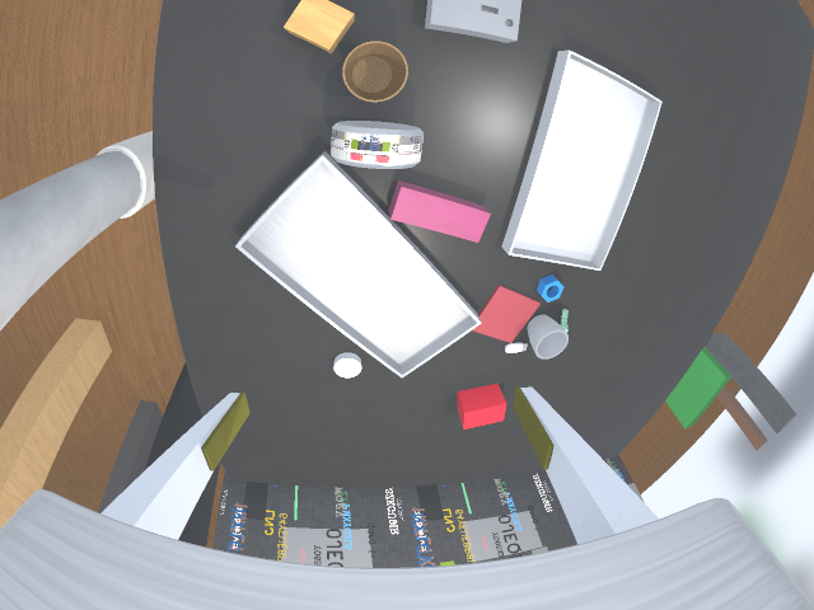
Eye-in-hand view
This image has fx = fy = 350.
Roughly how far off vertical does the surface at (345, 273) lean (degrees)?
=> 90
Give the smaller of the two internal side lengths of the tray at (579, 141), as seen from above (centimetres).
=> 15.0
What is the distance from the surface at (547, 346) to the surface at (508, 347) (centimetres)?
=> 6.2
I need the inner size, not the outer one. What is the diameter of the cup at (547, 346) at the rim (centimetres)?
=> 4.8
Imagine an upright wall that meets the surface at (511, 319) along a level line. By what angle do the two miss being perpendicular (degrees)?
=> 0
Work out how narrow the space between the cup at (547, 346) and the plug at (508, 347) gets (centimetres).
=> 1.2
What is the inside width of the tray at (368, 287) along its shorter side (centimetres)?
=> 13.2
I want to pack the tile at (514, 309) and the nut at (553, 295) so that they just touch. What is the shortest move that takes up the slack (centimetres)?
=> 1.0
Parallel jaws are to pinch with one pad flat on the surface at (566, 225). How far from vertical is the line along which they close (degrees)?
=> 0
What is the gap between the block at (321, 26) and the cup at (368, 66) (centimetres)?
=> 2.0
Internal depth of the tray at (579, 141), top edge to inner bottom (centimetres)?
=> 2.1
